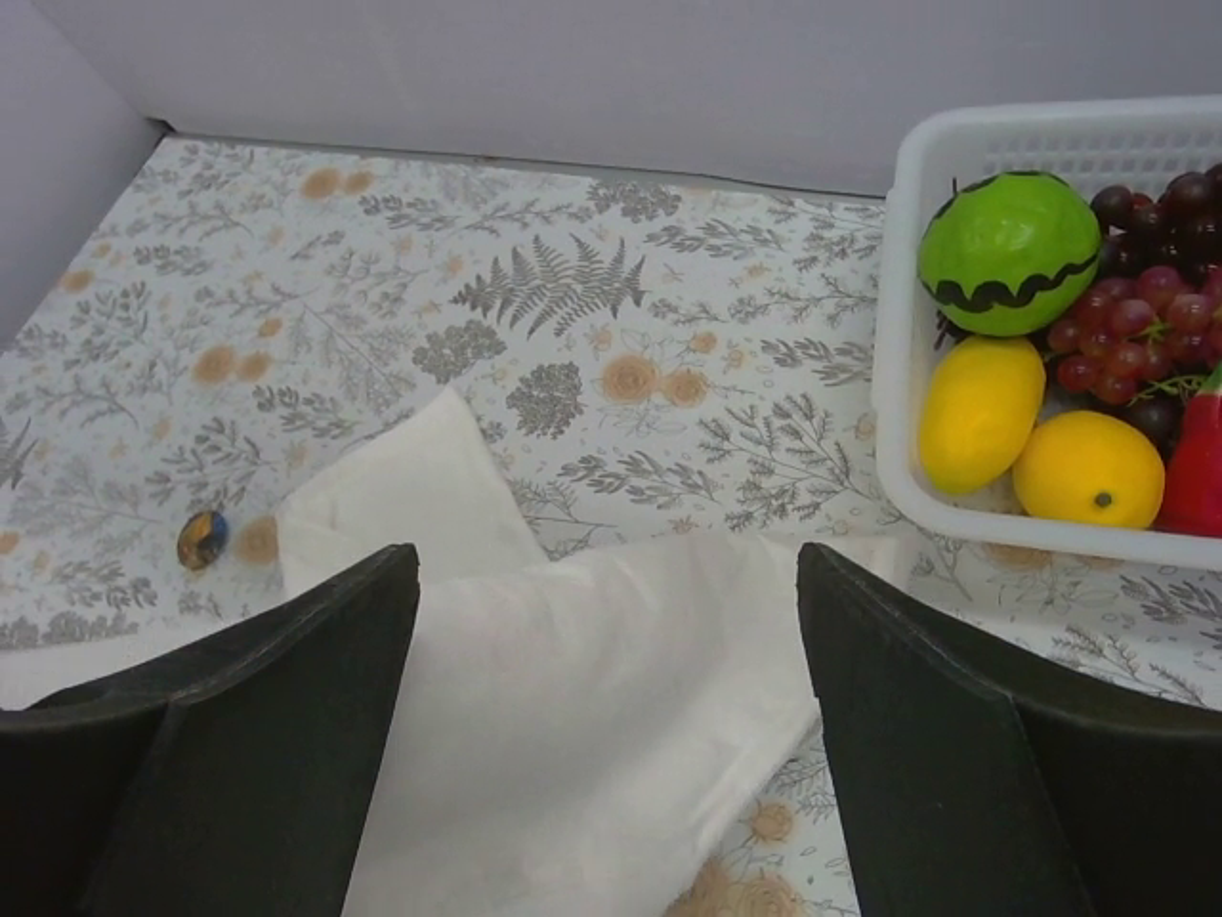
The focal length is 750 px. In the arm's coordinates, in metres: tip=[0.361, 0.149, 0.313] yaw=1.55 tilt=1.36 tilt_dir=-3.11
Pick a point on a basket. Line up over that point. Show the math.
Basket: pixel (1096, 144)
Spot straight below the gripper: (732, 751)
Offset right in the image: about 0.231 m
Offset up in the image: about 0.298 m
Image right, in the arm's axes = (cos(yaw), sin(yaw)) = (cos(1.55), sin(1.55)) = (0.021, 1.000)
Image up, in the arm's axes = (-sin(yaw), cos(yaw)) = (-1.000, 0.021)
Move = offset right * image right + offset up * image up = 0.231 * (0.021, 1.000) + 0.298 * (-1.000, 0.021) = (-0.293, 0.237) m
New position = tip + move = (0.361, 0.149) + (-0.293, 0.237) = (0.068, 0.386) m
Length of the move = sqrt((-0.293)^2 + 0.237^2) = 0.377 m
Lined up already (within 0.02 m)? 0.377 >= 0.02, so no
